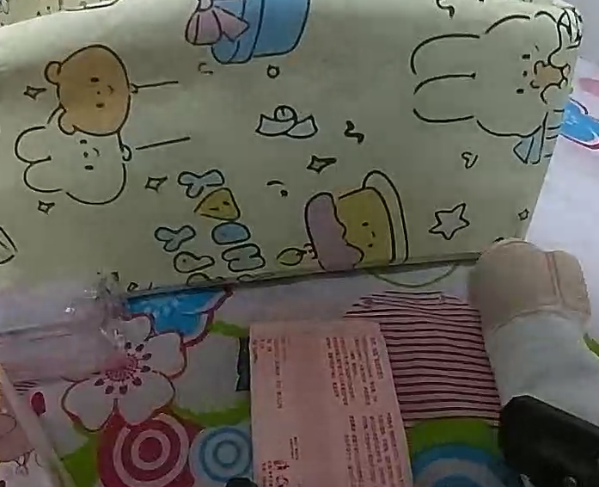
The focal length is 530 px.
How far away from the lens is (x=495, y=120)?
0.144 m

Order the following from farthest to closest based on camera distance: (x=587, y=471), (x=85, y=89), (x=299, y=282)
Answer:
(x=299, y=282)
(x=85, y=89)
(x=587, y=471)

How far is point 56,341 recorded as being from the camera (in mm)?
136

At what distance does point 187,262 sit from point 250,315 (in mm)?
26

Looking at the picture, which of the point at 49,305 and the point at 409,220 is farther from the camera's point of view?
the point at 409,220

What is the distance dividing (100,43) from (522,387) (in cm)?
13.6

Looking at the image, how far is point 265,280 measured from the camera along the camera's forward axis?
7.04 inches

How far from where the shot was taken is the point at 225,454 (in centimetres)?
13.0

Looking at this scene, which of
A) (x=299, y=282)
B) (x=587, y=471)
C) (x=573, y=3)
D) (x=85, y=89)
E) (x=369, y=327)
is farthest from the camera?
(x=573, y=3)

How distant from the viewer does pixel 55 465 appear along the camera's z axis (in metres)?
0.112

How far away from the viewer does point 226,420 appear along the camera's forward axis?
13.8cm

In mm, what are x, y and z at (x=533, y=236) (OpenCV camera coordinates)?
(95, -6, 204)

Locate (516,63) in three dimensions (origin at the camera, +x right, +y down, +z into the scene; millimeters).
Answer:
(58, -52, 132)

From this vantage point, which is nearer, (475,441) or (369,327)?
(475,441)

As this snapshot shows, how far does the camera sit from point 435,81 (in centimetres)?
13.3

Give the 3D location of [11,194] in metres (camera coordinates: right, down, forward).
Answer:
(-0.077, -0.017, 0.129)

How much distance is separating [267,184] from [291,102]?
26 mm

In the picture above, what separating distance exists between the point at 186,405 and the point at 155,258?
1.78 inches

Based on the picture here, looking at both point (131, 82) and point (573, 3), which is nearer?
point (131, 82)

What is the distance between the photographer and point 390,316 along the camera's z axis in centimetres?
16.6

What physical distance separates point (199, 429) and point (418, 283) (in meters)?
0.090

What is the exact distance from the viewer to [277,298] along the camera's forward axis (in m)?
0.173

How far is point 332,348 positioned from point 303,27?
8.6cm
